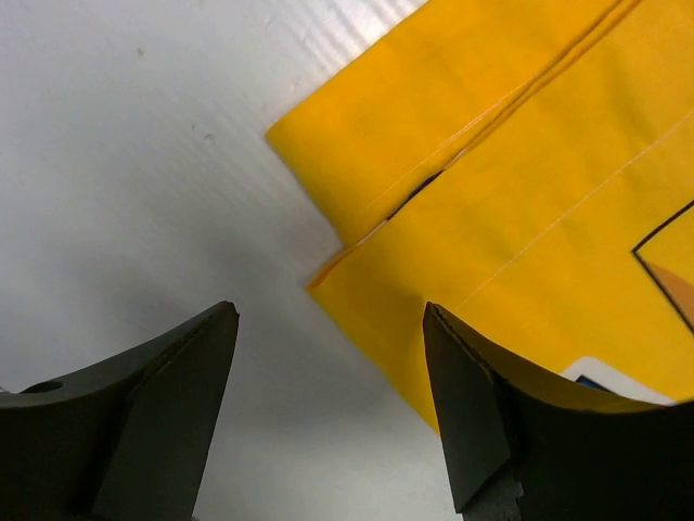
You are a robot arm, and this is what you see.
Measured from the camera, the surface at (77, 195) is 5.9 in away.
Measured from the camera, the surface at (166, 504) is 3.7 in away.
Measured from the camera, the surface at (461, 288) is 6.5 in away.
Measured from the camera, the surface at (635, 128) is 5.9 in away.
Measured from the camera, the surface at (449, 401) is 4.5 in away.
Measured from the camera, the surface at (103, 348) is 6.6 in away.
